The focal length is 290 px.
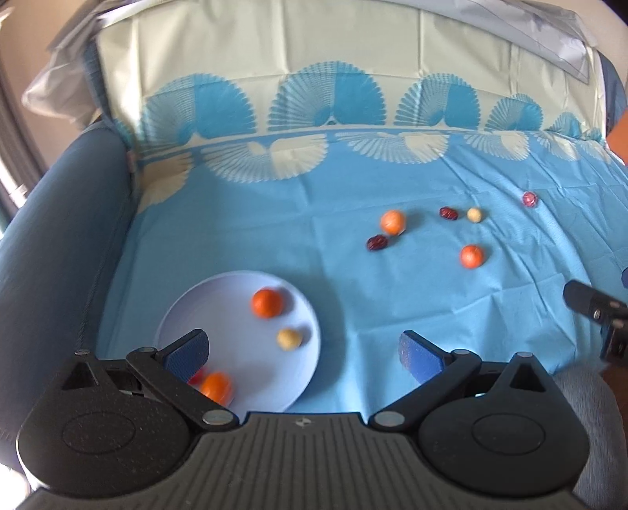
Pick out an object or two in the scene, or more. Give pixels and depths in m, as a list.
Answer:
- grey-blue armrest (59, 220): 0.315 m
- small tan fruit (289, 338): 0.316 m
- pale plate (188, 314): 0.346 m

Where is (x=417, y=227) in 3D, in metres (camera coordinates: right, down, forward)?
(0.176, -0.056, 0.437)

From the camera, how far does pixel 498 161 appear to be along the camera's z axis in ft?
1.801

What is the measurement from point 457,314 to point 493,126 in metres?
0.647

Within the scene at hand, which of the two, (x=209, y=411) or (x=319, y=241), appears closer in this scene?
(x=209, y=411)

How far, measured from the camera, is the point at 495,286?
1.142ft

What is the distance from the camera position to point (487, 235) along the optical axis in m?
0.417

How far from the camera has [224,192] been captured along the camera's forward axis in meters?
0.521

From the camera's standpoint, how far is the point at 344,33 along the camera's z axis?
18.56 inches

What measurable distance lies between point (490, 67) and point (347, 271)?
69.5 centimetres

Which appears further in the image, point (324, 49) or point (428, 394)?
point (324, 49)

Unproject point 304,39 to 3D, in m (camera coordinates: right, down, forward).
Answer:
(-0.002, -0.456, 0.472)

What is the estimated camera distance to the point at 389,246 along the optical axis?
419 mm

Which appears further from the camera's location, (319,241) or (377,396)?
(319,241)

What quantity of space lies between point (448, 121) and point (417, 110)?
10.2 cm

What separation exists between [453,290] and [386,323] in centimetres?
11.2

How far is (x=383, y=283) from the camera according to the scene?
1.240 ft

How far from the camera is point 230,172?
555mm
